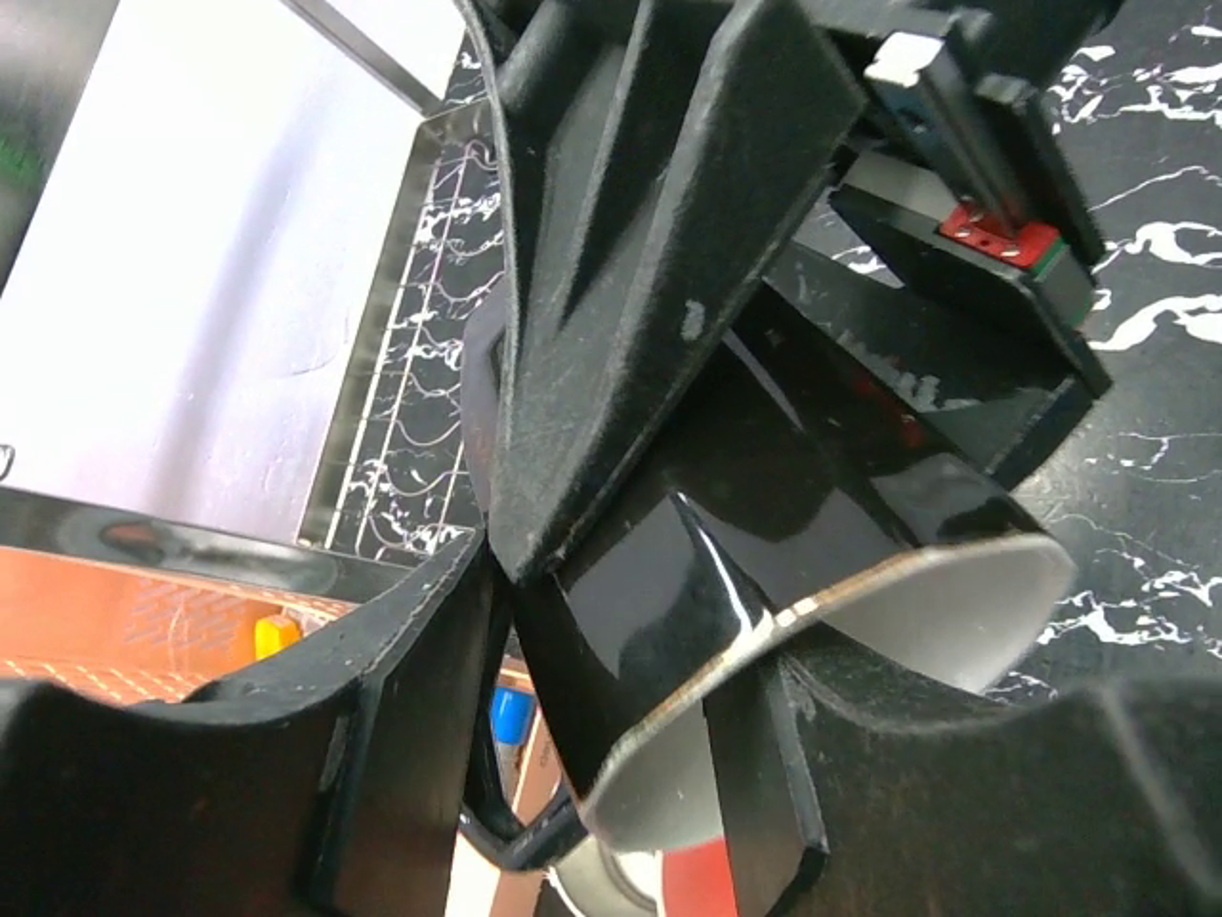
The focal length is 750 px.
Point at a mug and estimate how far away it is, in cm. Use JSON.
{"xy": [791, 501], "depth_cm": 10.2}
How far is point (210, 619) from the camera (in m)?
0.58
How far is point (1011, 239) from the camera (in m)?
0.13
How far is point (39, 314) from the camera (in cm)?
53.4
